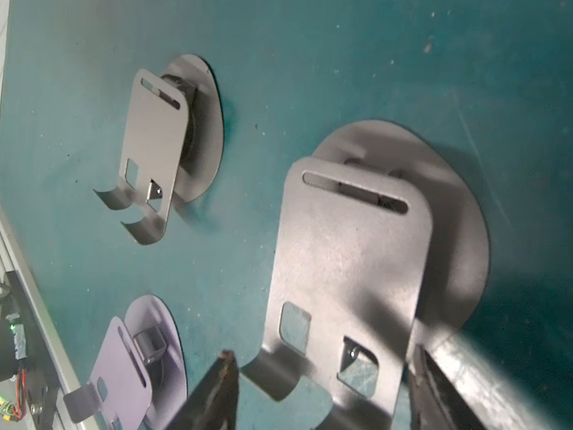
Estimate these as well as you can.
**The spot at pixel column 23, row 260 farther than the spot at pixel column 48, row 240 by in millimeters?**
69

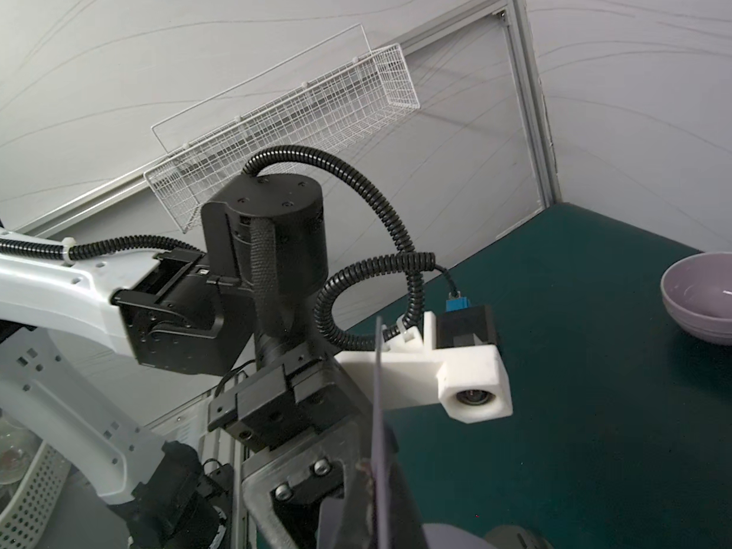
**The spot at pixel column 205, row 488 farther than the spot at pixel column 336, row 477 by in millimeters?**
373

